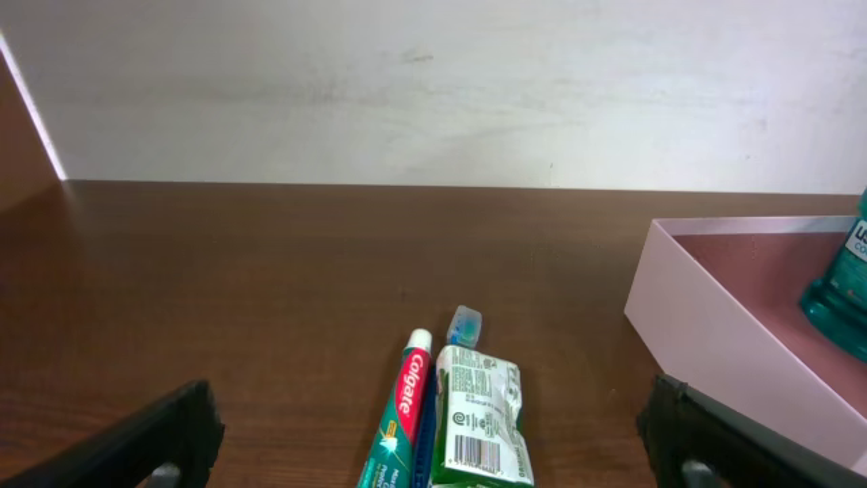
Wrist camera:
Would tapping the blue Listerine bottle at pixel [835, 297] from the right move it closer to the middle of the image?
yes

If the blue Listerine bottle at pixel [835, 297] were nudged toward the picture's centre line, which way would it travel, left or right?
left

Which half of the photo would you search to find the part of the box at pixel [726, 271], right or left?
right

